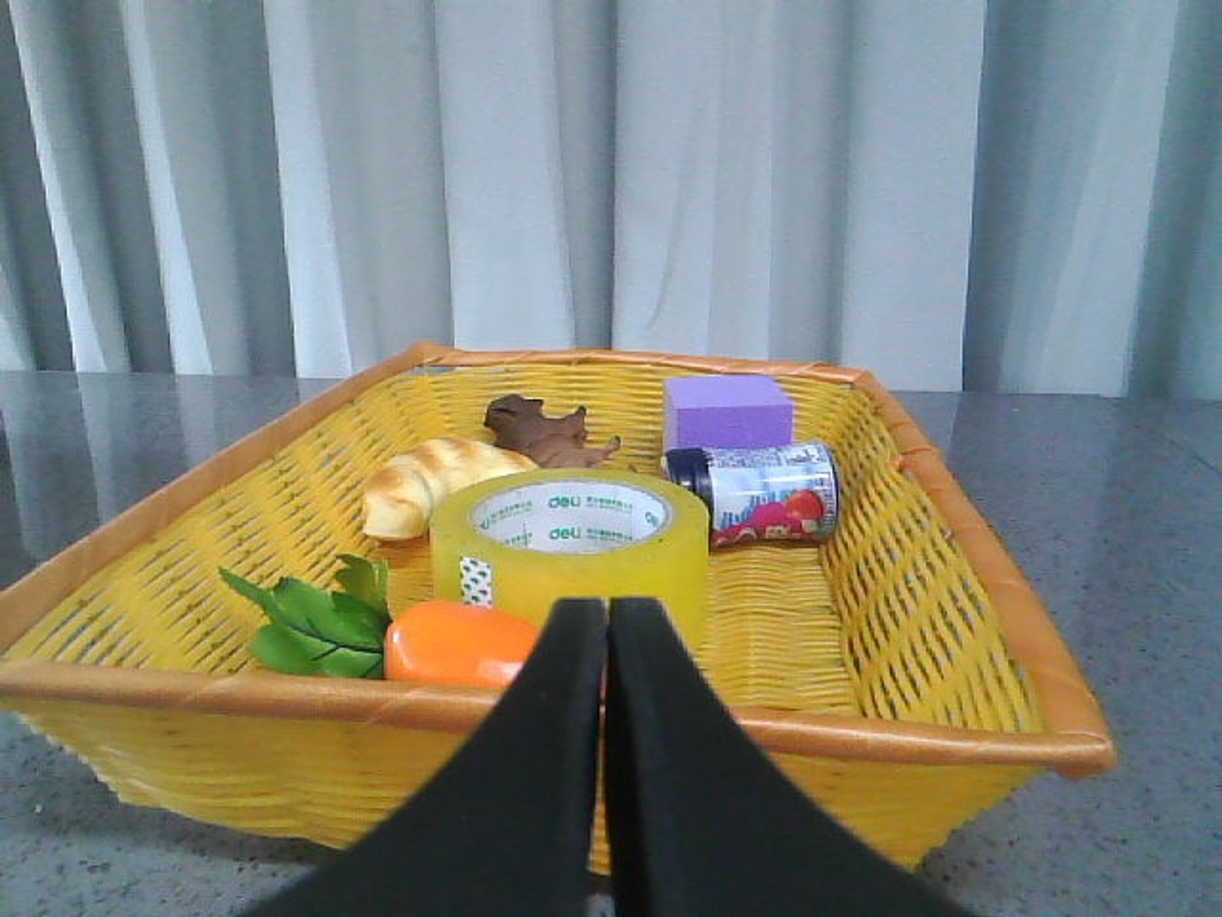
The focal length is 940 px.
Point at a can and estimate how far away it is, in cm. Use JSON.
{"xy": [778, 491], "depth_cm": 42.8}
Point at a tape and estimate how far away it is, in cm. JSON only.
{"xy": [613, 516], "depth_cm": 40.0}
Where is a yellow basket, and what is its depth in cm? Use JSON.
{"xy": [892, 660], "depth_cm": 31.4}
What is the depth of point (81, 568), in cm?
28.3
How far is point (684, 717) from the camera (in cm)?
8.4
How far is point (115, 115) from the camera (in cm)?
73.6
